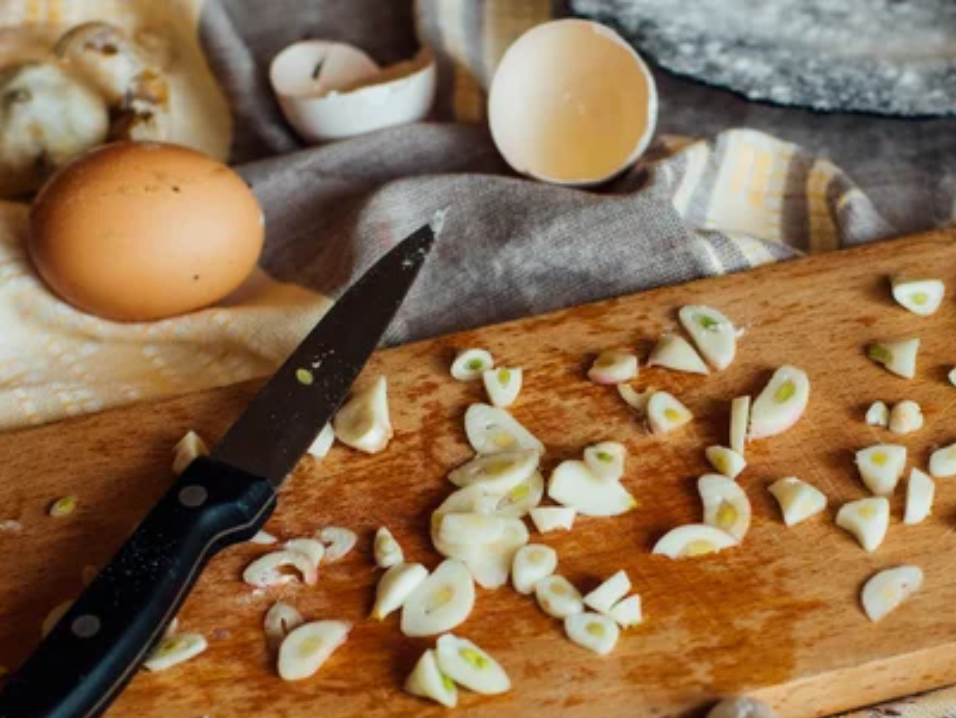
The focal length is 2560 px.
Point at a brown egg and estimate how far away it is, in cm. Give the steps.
Position in the image: (144, 232)
Edges: (29, 234), (261, 227)
Apparent size = sqrt((261 - 29)^2 + (234 - 227)^2) = 232 px
Actual size: about 6.1 cm
Distance = focal length * actual size / apparent size = 2560 * 6.1 / 232 = 67.3 cm
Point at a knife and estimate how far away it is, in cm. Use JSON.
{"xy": [160, 571], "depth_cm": 57.6}
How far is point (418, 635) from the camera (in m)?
0.594
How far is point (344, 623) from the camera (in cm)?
59.5
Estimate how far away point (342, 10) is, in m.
0.807
